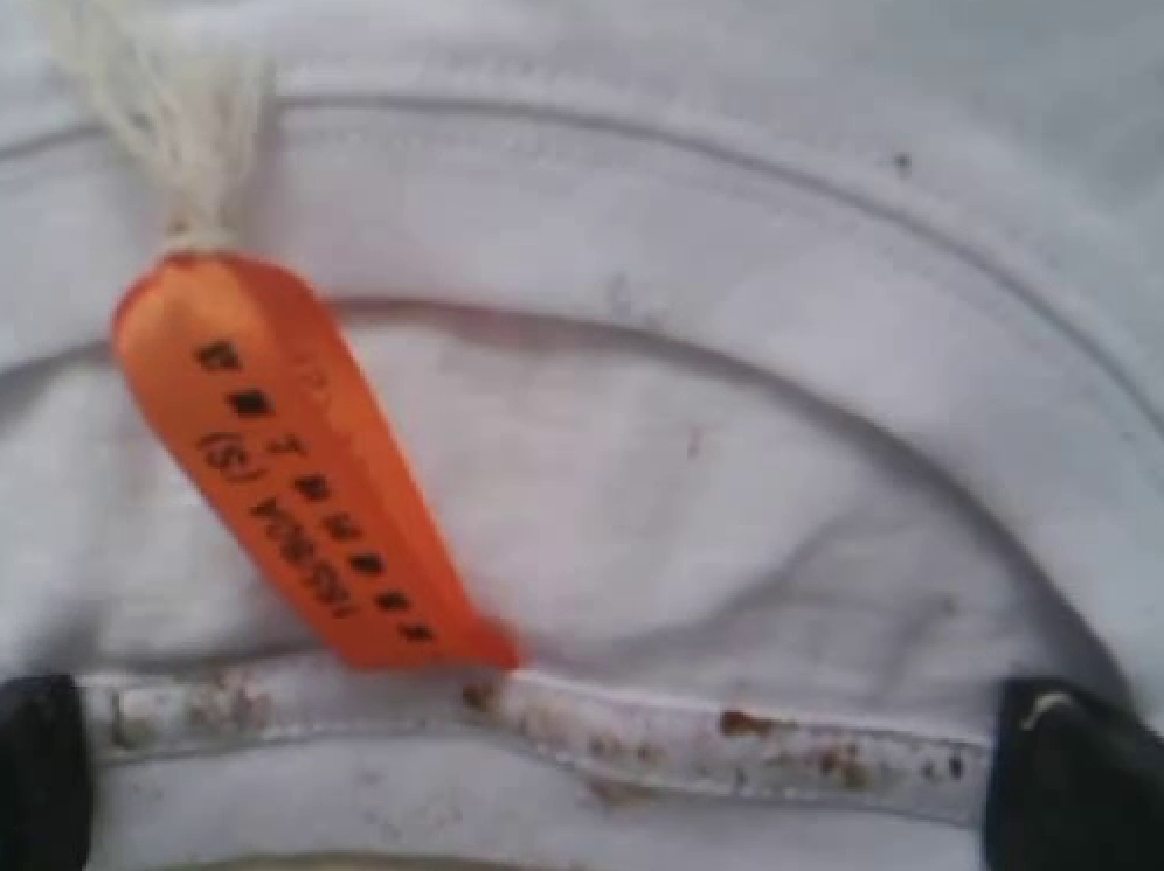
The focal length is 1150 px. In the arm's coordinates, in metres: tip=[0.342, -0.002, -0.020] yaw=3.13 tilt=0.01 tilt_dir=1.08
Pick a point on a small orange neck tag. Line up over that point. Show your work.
Small orange neck tag: pixel (305, 493)
Where the gripper would land: (549, 761)
Gap right in the picture ≈ -0.022 m
Gap up in the picture ≈ 0.033 m
Picture right, in the arm's axes = (cos(yaw), sin(yaw)) = (cos(3.13), sin(3.13)) = (-1.000, 0.012)
Picture up, in the arm's axes = (-sin(yaw), cos(yaw)) = (-0.012, -1.000)
Move = gap right * picture right + gap up * picture up = -0.022 * (-1.000, 0.012) + 0.033 * (-0.012, -1.000) = (0.022, -0.033) m
Goal = tip + move = (0.342, -0.002) + (0.022, -0.033) = (0.364, -0.035) m
Distance to move = sqrt(0.022^2 + (-0.033)^2) = 0.040 m
Lined up already (within 0.02 m)? 0.040 >= 0.02, so no
